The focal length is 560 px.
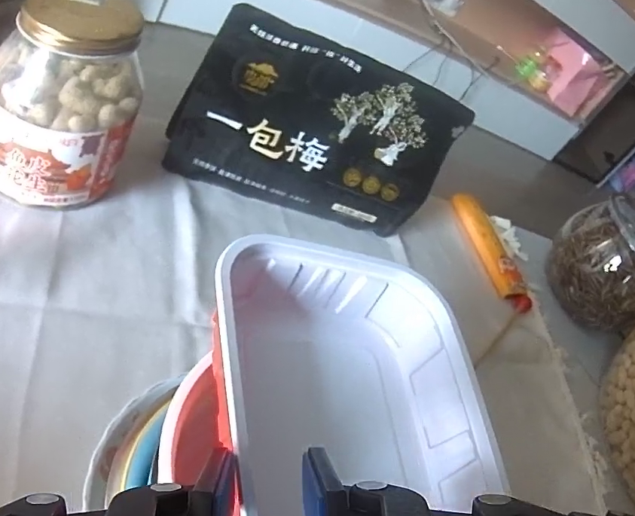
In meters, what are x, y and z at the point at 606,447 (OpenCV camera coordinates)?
(0.331, 0.202, 0.550)

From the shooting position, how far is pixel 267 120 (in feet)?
1.524

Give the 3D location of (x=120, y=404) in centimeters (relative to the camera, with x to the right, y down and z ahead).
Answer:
(-12.2, 9.0, 32.7)

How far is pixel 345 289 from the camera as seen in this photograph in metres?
0.244

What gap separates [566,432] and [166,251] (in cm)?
43.4

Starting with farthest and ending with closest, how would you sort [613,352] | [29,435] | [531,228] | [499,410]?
[531,228]
[613,352]
[499,410]
[29,435]

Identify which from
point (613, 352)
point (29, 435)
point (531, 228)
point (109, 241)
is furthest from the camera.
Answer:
point (531, 228)

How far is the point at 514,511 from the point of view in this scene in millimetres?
85

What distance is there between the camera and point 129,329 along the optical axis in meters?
0.364

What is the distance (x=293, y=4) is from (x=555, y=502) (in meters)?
1.499

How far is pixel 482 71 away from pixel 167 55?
3.623 ft

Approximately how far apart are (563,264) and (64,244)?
1.909 ft

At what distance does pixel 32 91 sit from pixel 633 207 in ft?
2.231

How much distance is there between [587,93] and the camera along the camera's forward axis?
209.4 centimetres

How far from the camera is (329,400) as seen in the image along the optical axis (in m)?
0.221

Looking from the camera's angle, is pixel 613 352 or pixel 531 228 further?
pixel 531 228

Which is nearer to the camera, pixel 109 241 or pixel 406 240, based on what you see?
pixel 109 241

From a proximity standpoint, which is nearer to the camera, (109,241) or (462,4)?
(109,241)

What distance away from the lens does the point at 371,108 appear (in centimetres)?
47.8

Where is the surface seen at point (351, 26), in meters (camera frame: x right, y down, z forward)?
(0.116, -0.726, 1.665)

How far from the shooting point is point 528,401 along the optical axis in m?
0.529

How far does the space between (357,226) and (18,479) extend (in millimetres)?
388

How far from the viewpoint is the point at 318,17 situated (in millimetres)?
1611
